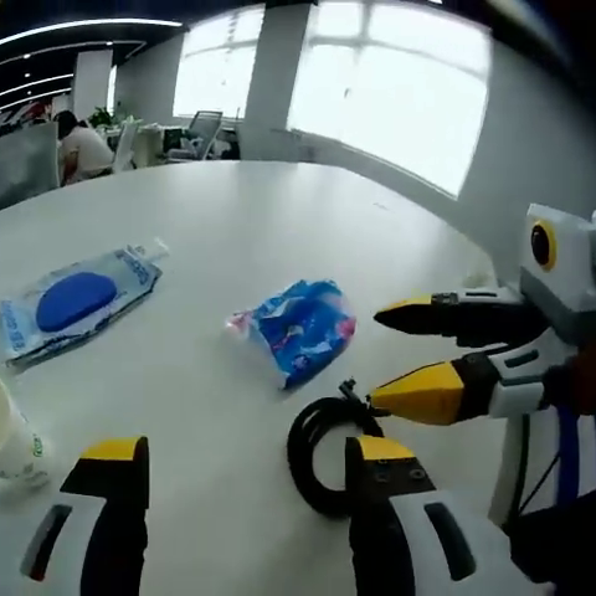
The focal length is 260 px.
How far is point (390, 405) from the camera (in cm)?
12.6
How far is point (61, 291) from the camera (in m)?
0.263
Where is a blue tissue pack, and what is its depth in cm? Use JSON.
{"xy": [299, 329], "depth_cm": 27.3}
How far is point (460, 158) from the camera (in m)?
1.170
